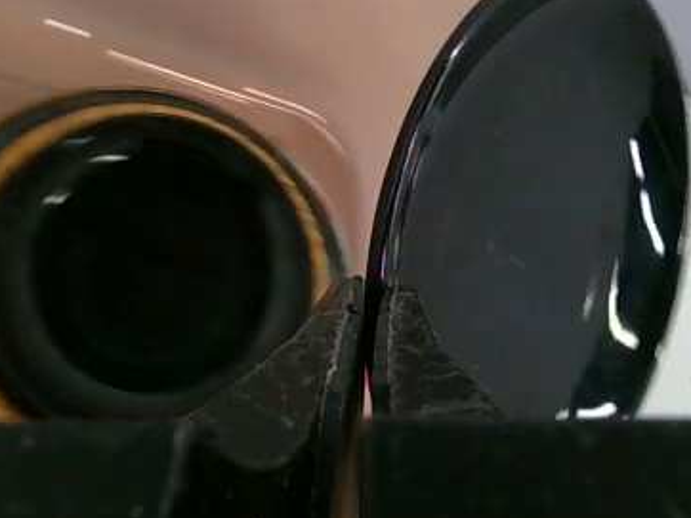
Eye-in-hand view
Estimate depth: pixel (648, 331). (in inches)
Somewhere near 8.9 in.
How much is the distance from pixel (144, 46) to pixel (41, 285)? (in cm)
Estimated: 15.9 cm.
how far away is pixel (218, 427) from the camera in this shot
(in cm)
8.0 cm from the camera.
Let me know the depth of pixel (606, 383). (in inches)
The camera is 8.6 in from pixel (606, 383).
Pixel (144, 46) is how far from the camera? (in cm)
About 41.8 cm.
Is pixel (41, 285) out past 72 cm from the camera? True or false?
False.
